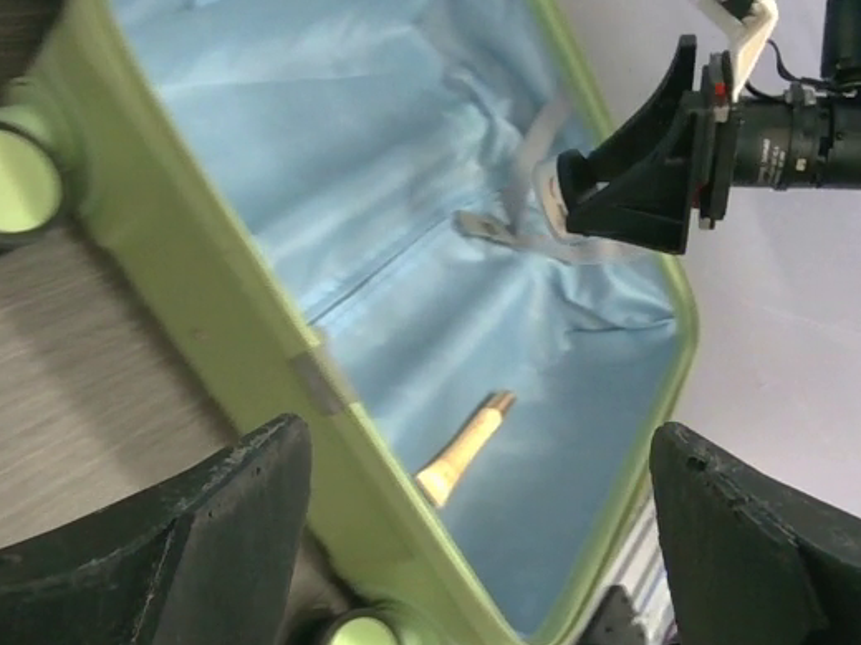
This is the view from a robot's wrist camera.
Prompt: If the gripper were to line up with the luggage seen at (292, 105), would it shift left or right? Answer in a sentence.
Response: Horizontally, the luggage seen at (292, 105) is offset from the gripper to the left.

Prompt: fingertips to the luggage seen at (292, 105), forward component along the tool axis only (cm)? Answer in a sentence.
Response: Only counting the approach direction, the luggage seen at (292, 105) is forward of the fingertip plane by 37.1 centimeters.

